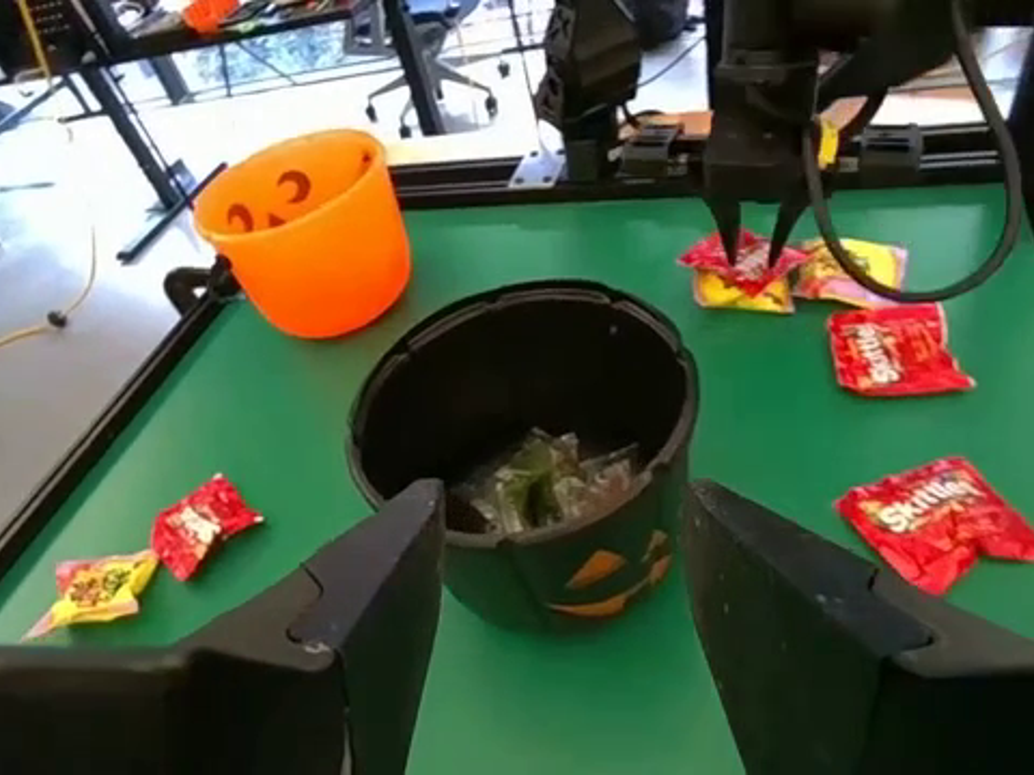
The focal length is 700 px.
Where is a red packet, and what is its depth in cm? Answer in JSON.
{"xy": [892, 358], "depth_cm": 45.9}
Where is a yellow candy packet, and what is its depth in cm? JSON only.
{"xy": [104, 582], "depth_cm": 48.2}
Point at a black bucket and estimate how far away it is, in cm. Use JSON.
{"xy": [552, 356], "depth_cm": 42.9}
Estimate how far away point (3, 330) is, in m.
2.66
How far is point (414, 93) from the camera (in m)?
2.34
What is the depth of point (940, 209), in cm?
55.8
